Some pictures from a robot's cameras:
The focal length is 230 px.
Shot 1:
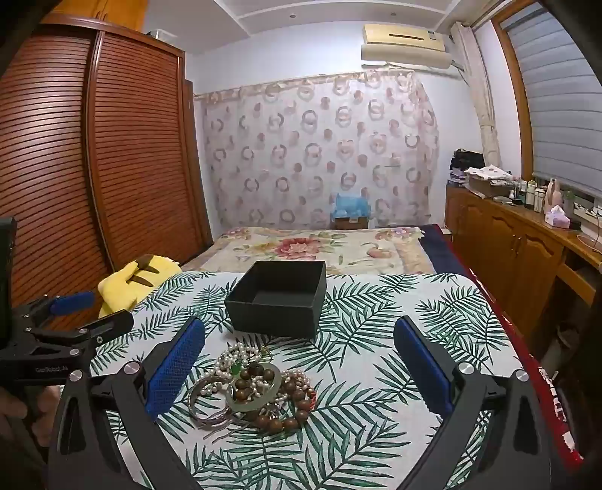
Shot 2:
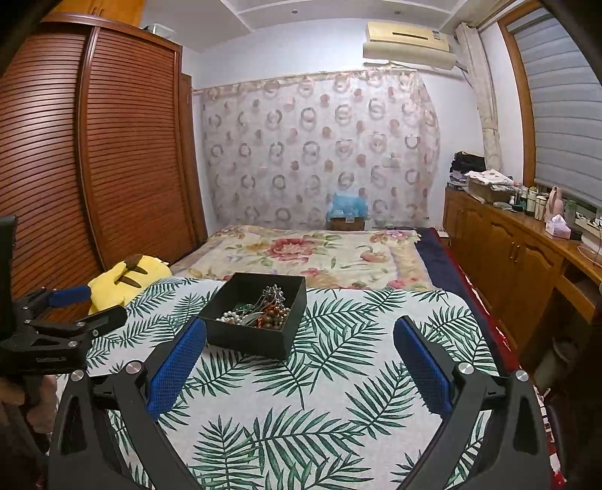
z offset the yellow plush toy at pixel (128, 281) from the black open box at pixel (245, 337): 0.36 meters
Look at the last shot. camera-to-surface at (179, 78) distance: 1.00 meters
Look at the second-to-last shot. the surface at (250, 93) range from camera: 1.84 meters
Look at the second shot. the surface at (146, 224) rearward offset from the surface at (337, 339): 0.68 meters
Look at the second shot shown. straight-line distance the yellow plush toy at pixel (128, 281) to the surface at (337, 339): 0.72 meters
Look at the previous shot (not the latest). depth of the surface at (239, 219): 2.38 meters
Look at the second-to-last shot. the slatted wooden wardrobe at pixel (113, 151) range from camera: 0.70 meters
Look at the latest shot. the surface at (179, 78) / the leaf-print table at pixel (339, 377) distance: 1.68 meters
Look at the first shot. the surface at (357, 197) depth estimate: 2.10 meters
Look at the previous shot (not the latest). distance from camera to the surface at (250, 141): 2.04 meters
